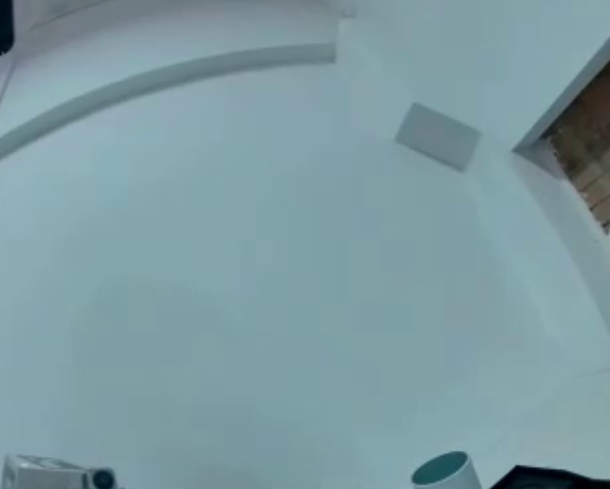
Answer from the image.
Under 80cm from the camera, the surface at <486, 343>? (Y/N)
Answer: Y
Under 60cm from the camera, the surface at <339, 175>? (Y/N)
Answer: N
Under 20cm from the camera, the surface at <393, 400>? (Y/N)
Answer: N
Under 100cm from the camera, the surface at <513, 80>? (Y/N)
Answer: Y
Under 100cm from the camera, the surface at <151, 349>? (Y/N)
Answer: Y
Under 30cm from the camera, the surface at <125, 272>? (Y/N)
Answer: N
